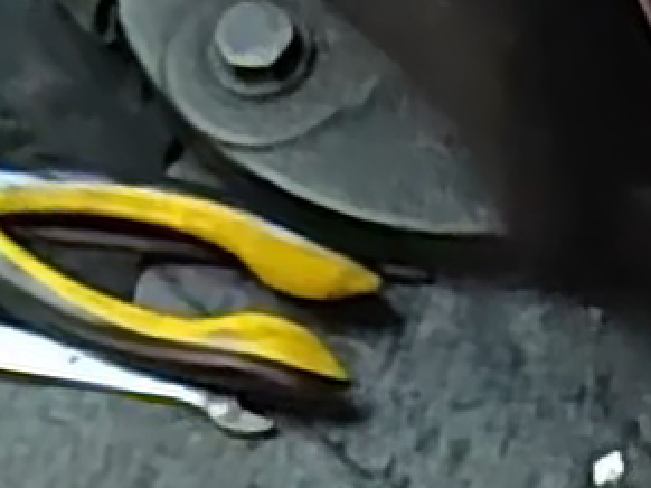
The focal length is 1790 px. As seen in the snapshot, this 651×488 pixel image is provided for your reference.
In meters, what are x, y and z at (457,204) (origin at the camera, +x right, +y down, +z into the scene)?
(0.039, -0.012, 0.526)

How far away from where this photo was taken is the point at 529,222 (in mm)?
509

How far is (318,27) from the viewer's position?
1.797 feet

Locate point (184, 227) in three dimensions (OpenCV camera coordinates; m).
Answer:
(-0.041, -0.005, 0.537)

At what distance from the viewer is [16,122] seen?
1.858 feet

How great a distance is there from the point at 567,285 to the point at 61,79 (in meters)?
0.171

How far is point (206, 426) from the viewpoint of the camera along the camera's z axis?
0.535 meters

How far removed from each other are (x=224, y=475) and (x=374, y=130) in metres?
0.111

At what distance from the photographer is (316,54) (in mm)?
545

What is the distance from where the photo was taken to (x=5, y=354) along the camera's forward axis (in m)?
0.550

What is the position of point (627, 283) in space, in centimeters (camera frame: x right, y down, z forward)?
(9.0, 1.2, 53.0)

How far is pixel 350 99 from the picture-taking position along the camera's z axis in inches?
21.26

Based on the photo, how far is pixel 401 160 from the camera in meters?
0.533

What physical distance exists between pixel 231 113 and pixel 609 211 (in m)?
0.118

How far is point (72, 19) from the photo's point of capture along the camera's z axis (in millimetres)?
590
